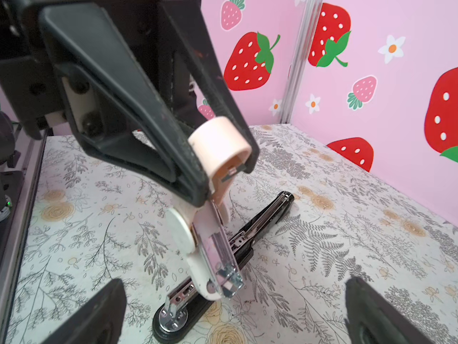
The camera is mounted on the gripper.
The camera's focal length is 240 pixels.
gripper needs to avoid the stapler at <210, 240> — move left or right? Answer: Right
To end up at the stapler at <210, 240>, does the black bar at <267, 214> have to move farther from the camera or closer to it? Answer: Closer
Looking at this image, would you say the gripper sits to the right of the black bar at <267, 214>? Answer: No
